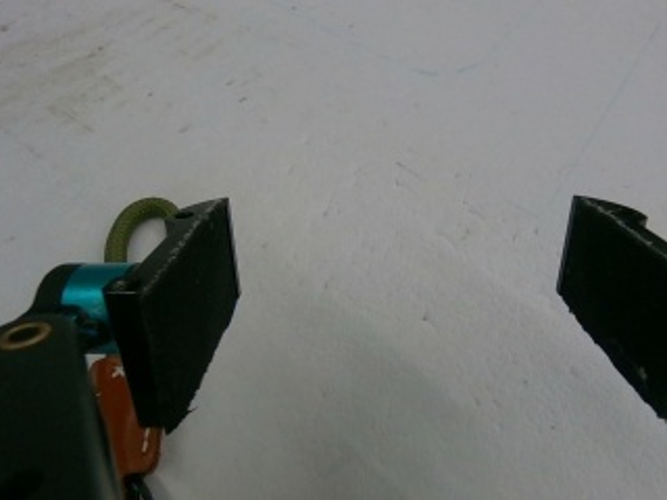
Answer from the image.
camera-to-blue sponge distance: no blue sponge in view
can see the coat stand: nope
orange-brown tag position in the image: (124, 415)
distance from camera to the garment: not in view
